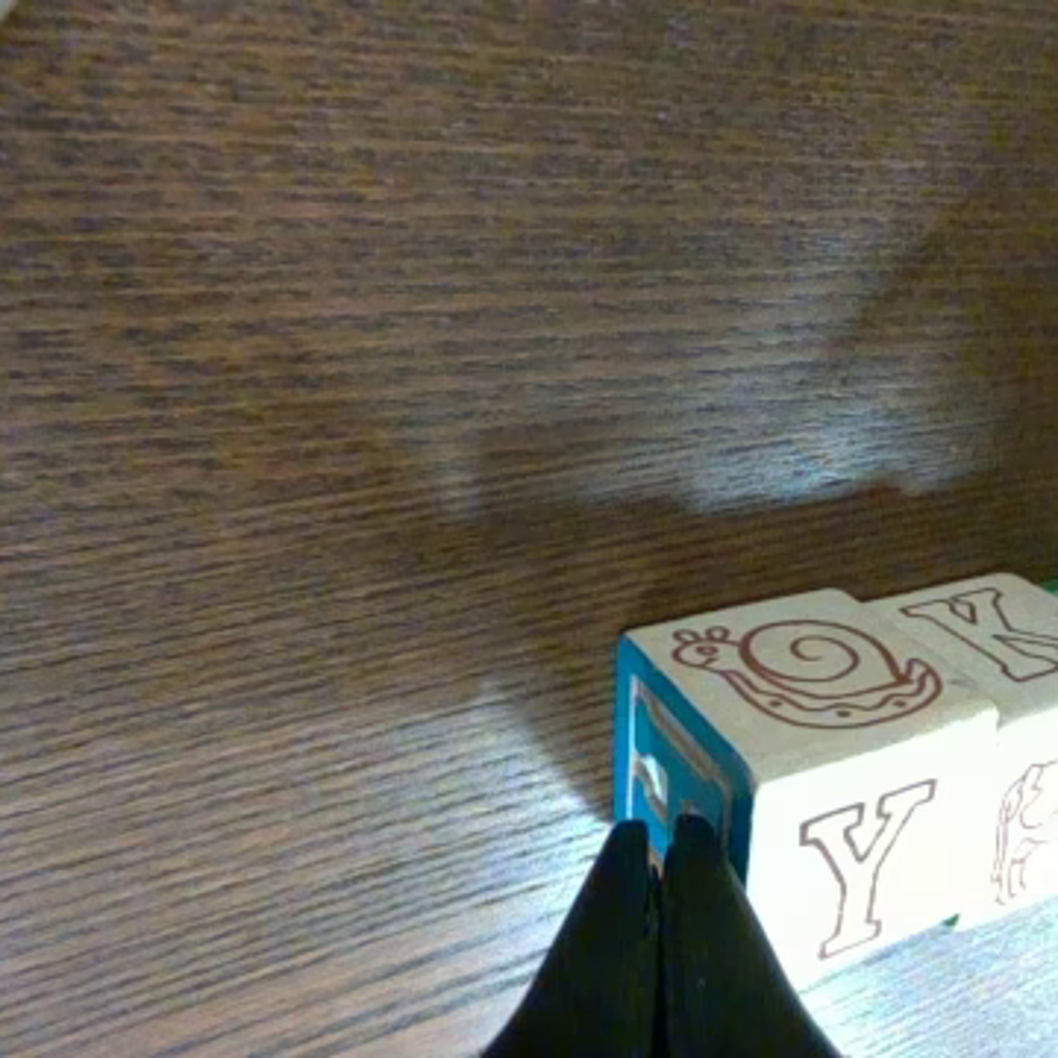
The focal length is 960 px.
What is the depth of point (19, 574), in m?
0.082
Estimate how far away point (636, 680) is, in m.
0.109
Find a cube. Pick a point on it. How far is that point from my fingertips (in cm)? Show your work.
Where the fingertips would meet: at (661, 869), depth ≈ 9.5 cm
Cube: at (800, 730), depth ≈ 9.3 cm
Forward = object depth − fingertip depth = 9.3 − 9.5 = -0.2 cm
Right of the fingertips ≈ 1.4 cm
Down from the fingertips ≈ -1.4 cm
Straight-line distance = √(forward² + right² + down²) = √((-0.2)² + 1.4² + (-1.4)²) = 2.0 cm
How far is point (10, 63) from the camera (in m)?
0.070
